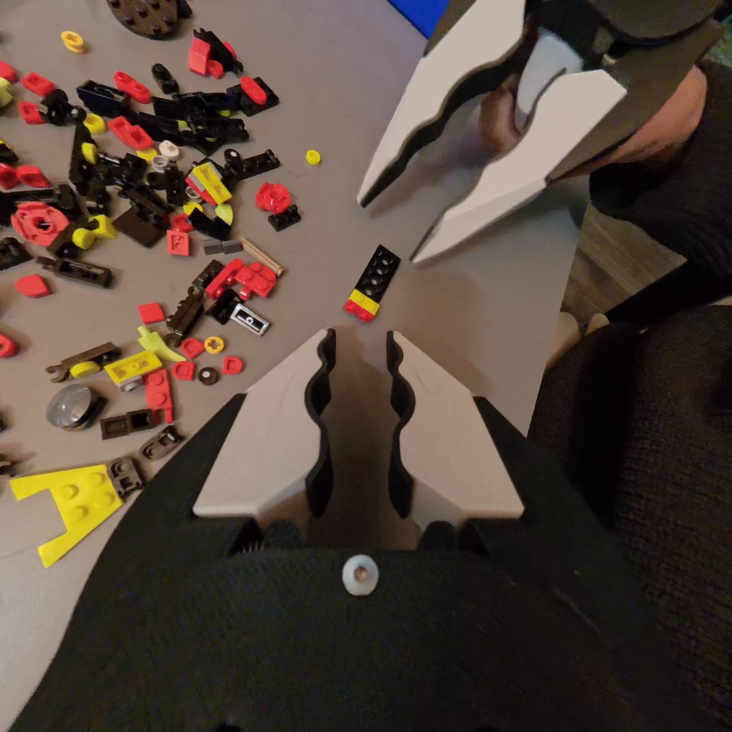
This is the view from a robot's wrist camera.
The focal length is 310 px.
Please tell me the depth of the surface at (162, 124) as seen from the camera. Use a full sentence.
From where the picture was taken, the surface at (162, 124) is about 14.4 centimeters away.
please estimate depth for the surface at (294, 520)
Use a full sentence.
The surface at (294, 520) appears at a camera distance of 6.9 centimeters.
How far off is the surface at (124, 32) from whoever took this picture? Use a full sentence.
Measured from the camera, the surface at (124, 32) is 15.6 centimeters away.
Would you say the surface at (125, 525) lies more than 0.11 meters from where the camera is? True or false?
False.
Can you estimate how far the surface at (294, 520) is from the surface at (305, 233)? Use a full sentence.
The segment joining the surface at (305, 233) and the surface at (294, 520) has a length of 14.7 centimeters.
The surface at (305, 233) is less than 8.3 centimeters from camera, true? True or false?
False.
